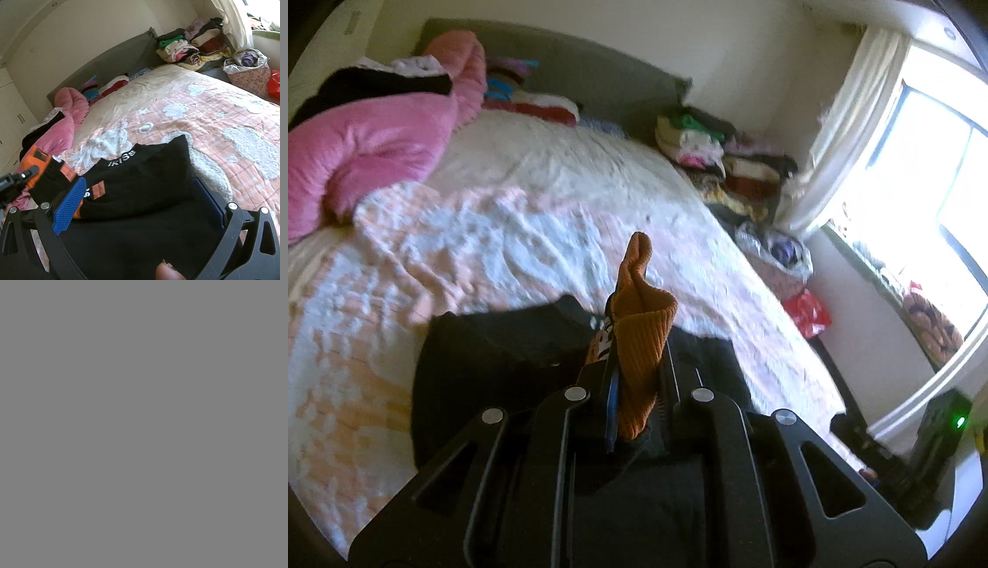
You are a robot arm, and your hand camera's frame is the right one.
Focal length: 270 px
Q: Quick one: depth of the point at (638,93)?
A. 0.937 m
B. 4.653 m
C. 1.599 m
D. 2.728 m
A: C
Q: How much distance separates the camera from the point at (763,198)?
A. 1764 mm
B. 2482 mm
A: A
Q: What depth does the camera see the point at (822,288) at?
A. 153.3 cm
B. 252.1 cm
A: A
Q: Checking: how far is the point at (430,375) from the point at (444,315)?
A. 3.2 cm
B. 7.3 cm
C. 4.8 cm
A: B
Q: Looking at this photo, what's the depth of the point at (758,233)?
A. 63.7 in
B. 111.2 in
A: A
